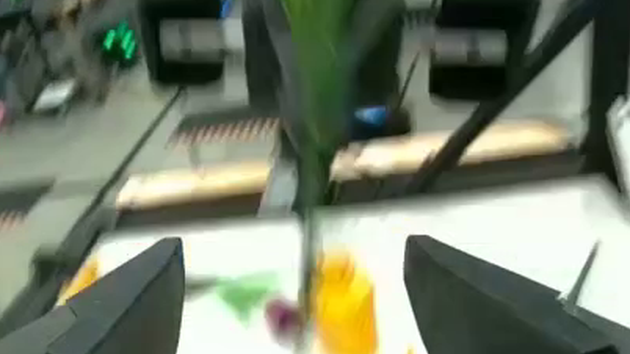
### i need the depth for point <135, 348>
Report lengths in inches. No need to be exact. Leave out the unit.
3

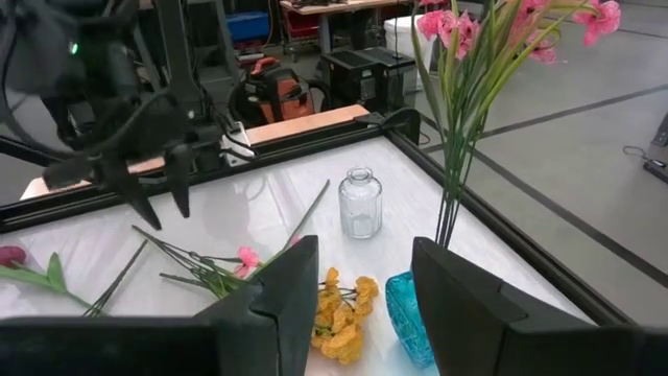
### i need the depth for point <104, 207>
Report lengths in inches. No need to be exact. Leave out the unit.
23

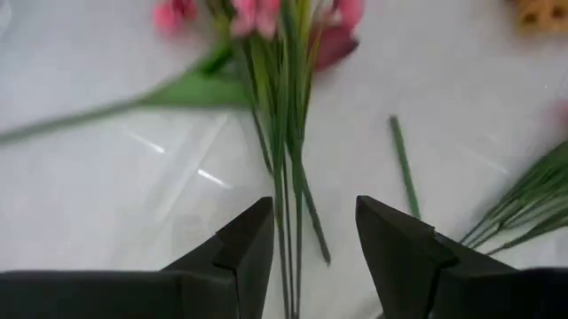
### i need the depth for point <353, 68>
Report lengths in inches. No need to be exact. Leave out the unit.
9

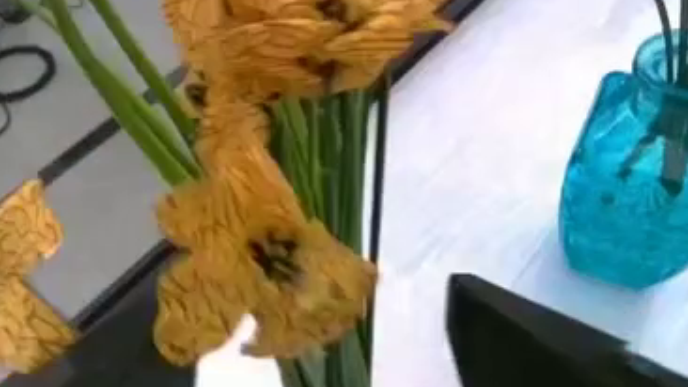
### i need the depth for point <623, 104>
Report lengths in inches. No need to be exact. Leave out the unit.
11

